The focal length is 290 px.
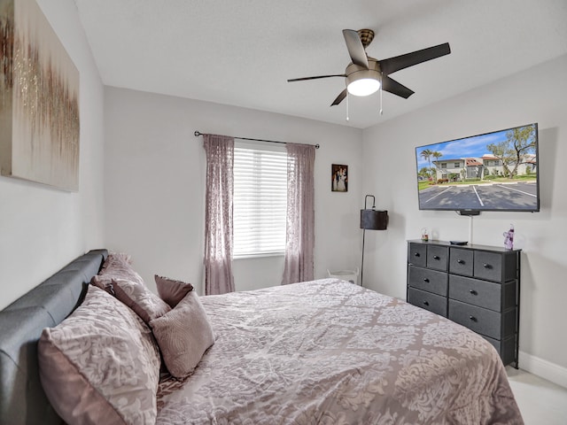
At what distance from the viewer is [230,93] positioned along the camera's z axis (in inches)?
128

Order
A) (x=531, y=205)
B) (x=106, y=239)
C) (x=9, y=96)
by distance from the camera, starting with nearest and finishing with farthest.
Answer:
1. (x=9, y=96)
2. (x=531, y=205)
3. (x=106, y=239)

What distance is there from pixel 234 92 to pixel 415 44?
1.86m

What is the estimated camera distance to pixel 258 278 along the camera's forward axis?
3.84 metres

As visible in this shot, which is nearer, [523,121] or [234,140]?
[523,121]

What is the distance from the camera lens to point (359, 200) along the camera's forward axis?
4.61 m

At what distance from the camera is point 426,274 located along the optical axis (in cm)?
319

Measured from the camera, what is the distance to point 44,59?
1.21m

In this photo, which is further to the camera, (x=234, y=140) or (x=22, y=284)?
(x=234, y=140)

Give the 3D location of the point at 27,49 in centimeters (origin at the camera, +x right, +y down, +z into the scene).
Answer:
(-93, -59, 104)

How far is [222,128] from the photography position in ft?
11.9

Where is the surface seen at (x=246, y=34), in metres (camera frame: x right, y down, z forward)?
(-0.28, -1.33, 2.16)

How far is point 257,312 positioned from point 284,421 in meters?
1.01

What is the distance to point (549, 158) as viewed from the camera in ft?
8.25

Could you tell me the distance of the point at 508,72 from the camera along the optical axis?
2.72 metres

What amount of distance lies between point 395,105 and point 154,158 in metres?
2.98

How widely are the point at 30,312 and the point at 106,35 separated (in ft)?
7.25

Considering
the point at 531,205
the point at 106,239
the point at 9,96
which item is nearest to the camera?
the point at 9,96

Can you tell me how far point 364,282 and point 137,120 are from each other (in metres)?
3.87

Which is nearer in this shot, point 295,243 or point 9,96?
point 9,96

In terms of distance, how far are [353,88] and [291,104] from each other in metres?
1.56

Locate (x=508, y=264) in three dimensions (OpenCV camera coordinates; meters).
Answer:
(2.04, 0.47, 2.60)

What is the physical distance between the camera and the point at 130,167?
3199mm
